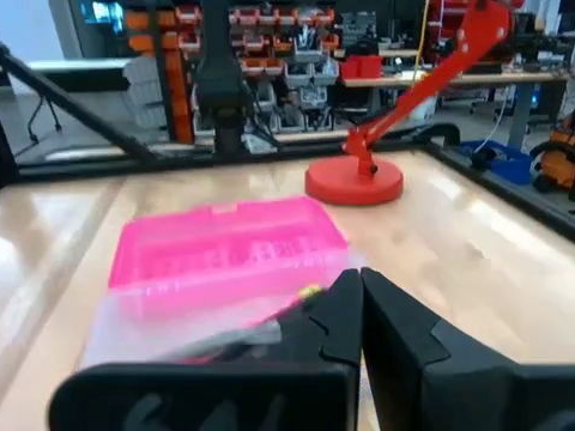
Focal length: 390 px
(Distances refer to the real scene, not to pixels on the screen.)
The Euclidean distance from the spot at column 375, row 395 to the spot at column 49, row 378 measures 28.7 cm.
The Euclidean distance from the spot at column 312, row 119 to the spot at column 64, row 98 measures 164.7 cm.
The Euclidean distance from the spot at column 437, row 230 to the spot at column 197, row 176 measures 37.6 cm.
Of the spot at column 49, row 378 and the spot at column 134, row 65, the one sitting further away is the spot at column 134, row 65.
The camera is separated from the spot at column 375, row 395 by 8.4 cm.
The spot at column 437, row 230 has a depth from the camera of 44.0 cm.
In terms of distance to the camera, between the spot at column 197, row 176 and the spot at column 312, row 119 the larger belongs to the spot at column 312, row 119.
